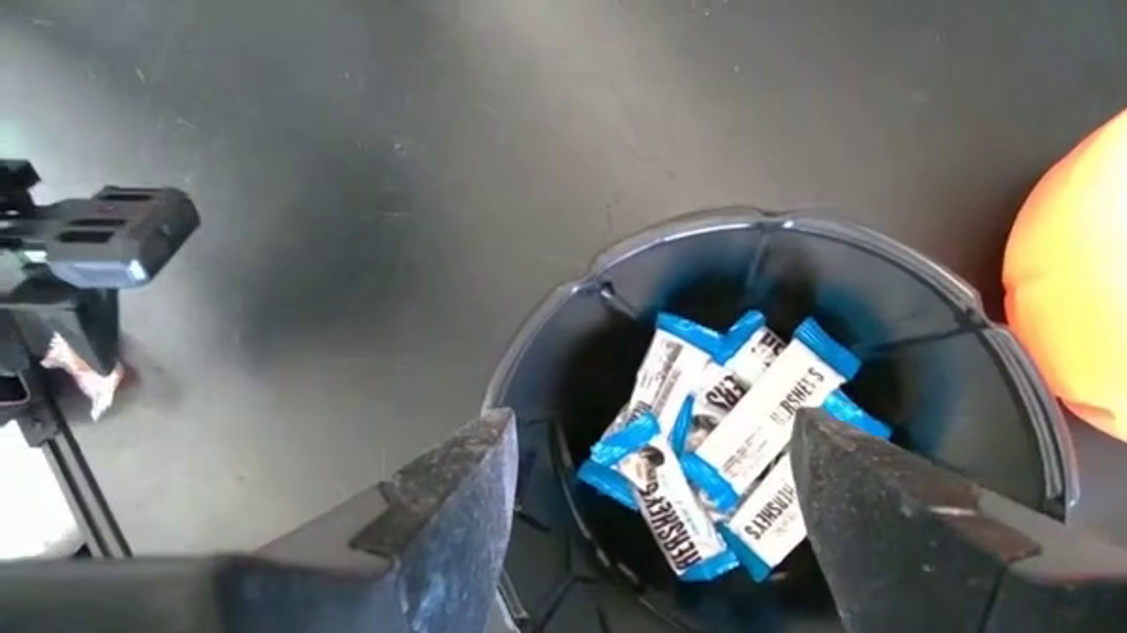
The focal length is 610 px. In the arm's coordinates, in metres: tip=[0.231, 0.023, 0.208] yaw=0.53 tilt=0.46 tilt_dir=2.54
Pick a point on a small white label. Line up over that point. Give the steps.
Small white label: pixel (741, 447)
Where the gripper would land: (702, 394)
Gap right in the picture ≈ 0.018 m
Gap up in the picture ≈ -0.025 m
Picture right, in the arm's axes = (cos(yaw), sin(yaw)) = (cos(0.53), sin(0.53)) = (0.863, 0.506)
Picture up, in the arm's axes = (-sin(yaw), cos(yaw)) = (-0.506, 0.863)
Move = gap right × picture right + gap up × picture up = 0.018 × (0.863, 0.506) + (-0.025) × (-0.506, 0.863) = (0.028, -0.012) m
New position = tip + move = (0.231, 0.023) + (0.028, -0.012) = (0.259, 0.011) m
Distance to move = √(0.028² + (-0.012)²) = 0.030 m
Lined up before the move (within 0.02 m)? 0.030 ≥ 0.02, so no
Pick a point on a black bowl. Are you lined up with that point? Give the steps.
Black bowl: pixel (603, 609)
Where the gripper would land: (702, 394)
Gap right in the picture ≈ -0.035 m
Gap up in the picture ≈ -0.079 m
Picture right, in the arm's axes = (cos(yaw), sin(yaw)) = (cos(0.53), sin(0.53)) = (0.863, 0.506)
Picture up, in the arm's axes = (-sin(yaw), cos(yaw)) = (-0.506, 0.863)
Move = gap right × picture right + gap up × picture up = -0.035 × (0.863, 0.506) + (-0.079) × (-0.506, 0.863) = (0.010, -0.086) m
New position = tip + move = (0.231, 0.023) + (0.010, -0.086) = (0.241, -0.063) m
Distance to move = √(0.010² + (-0.086)²) = 0.087 m
Lined up (within 0.02 m)? 0.087 ≥ 0.02, so no
